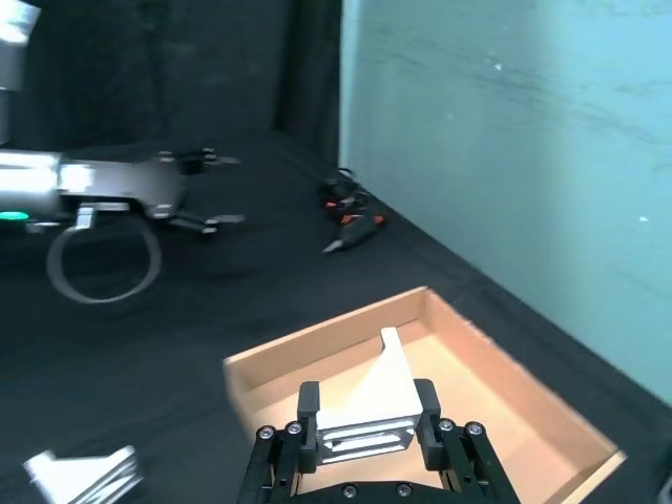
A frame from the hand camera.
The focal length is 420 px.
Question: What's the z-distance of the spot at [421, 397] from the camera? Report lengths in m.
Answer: approximately 0.149 m

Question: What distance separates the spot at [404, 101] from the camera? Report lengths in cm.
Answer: approximately 93.3 cm

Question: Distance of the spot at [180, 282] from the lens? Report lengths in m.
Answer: approximately 0.435 m

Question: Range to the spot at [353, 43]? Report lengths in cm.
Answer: approximately 101.3 cm

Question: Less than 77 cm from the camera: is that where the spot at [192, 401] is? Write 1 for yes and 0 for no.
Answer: 1

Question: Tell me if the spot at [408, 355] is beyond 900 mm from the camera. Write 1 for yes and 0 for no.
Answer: 0

